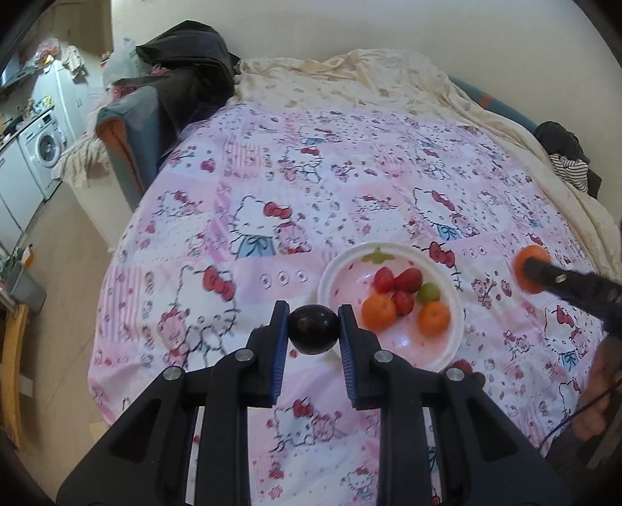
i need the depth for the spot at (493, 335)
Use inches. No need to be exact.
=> about 10 inches
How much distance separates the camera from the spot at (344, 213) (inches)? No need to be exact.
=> about 15 inches
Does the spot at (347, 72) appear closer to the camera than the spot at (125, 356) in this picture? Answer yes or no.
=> no
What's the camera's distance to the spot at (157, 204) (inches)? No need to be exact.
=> about 12 inches
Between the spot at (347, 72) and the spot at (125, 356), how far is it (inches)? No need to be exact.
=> about 57 inches
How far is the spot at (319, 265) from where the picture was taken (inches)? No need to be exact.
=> about 12 inches
